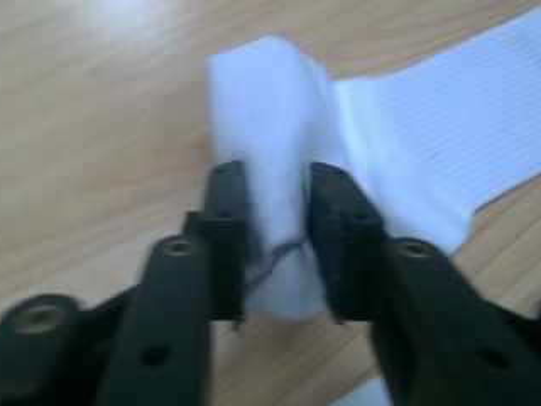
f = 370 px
The point at (308, 313) lies at roughly 5.0in from the camera.
Of the point at (301, 345) and the point at (58, 362), the one in front from the camera's view is the point at (58, 362).
The distance between the lens and the point at (379, 136) is 6.2in.
The segment joining the point at (379, 136) and the point at (308, 313) has a length of 3.1in.
The straight-line distance between the point at (345, 207) and the point at (411, 219) is 2.5in.
Seen from the camera, the point at (411, 219) lies at a depth of 5.4in.
